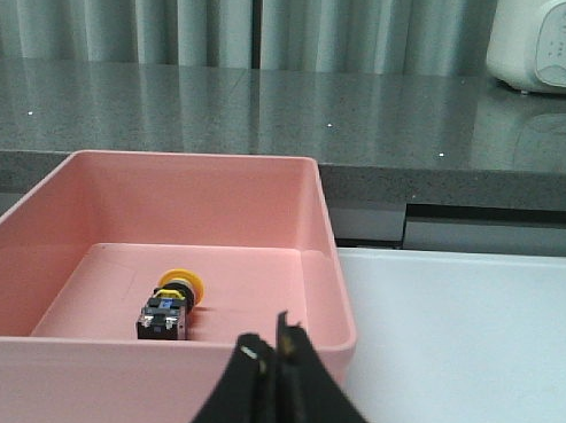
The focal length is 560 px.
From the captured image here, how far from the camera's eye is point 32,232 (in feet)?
1.458

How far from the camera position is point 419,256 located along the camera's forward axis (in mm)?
600

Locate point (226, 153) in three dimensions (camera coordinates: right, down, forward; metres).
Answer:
(-0.059, -0.062, 0.593)

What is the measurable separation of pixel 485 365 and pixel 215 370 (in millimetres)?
246

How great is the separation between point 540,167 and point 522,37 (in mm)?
420

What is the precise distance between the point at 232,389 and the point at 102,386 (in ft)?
0.729

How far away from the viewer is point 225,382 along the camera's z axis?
0.090 meters

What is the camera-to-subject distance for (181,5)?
1.125 metres

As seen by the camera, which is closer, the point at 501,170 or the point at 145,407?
the point at 145,407

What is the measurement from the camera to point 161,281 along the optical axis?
1.515 feet

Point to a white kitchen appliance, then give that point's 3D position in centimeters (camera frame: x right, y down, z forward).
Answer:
(564,28), at (42.6, -27.8, 88.5)

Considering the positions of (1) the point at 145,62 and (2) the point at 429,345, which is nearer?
(2) the point at 429,345

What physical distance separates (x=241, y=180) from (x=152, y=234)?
0.366ft

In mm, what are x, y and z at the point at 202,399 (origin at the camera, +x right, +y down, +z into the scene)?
(-41, 97, 289)

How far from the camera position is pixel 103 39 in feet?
3.774

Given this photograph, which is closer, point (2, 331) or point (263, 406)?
point (263, 406)

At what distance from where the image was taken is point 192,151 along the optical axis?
59.2 centimetres

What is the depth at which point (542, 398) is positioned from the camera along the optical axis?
40.5 cm
